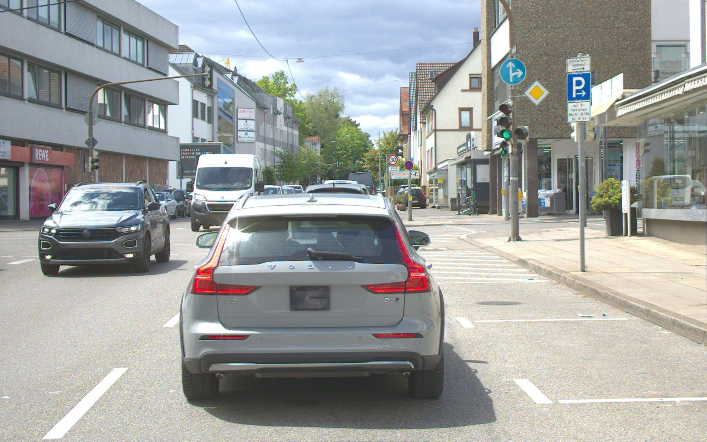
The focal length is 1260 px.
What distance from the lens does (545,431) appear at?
8088mm

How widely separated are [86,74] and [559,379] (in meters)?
54.7

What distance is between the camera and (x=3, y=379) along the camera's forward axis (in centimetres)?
1029

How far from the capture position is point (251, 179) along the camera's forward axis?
41.2 metres

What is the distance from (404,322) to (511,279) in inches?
481

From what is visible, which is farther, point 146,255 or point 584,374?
point 146,255

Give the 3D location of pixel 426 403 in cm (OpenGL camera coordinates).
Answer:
(52, -127, -867)

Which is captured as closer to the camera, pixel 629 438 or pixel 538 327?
pixel 629 438

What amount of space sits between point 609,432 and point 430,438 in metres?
1.13

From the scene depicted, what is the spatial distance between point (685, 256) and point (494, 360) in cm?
1173

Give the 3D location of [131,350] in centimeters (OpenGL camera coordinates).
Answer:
(-208, -125, -1193)

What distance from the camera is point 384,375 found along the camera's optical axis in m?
7.95

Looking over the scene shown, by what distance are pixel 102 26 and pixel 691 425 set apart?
5997 cm

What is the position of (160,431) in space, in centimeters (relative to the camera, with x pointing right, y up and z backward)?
(-122, -137, -810)

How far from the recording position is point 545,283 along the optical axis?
1903cm

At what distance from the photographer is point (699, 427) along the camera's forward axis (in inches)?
323

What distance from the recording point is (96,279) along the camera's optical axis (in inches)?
802

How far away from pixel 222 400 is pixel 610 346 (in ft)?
15.0

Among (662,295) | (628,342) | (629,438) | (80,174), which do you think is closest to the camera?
(629,438)

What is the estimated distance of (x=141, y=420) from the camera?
8504mm

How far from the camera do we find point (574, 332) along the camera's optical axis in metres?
13.2

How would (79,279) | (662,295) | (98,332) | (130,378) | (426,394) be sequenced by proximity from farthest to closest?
(79,279) → (662,295) → (98,332) → (130,378) → (426,394)
